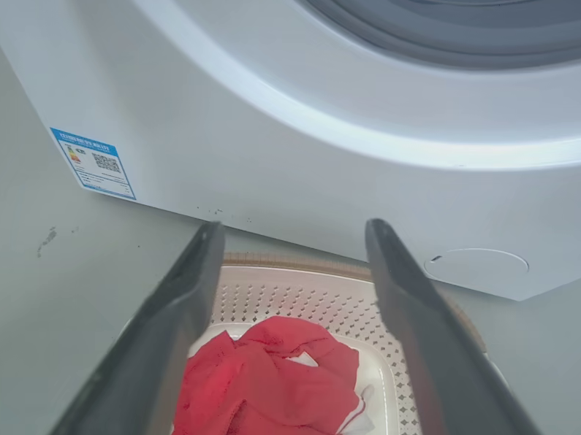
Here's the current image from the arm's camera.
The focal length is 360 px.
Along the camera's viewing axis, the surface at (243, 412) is 0.280 meters out.
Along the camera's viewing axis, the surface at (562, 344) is 0.485 meters out.
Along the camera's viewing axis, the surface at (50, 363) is 0.392 meters out.
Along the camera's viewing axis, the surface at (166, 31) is 0.242 meters out.
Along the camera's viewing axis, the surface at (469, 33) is 0.215 meters out.
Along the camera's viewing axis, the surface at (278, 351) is 0.357 meters out.
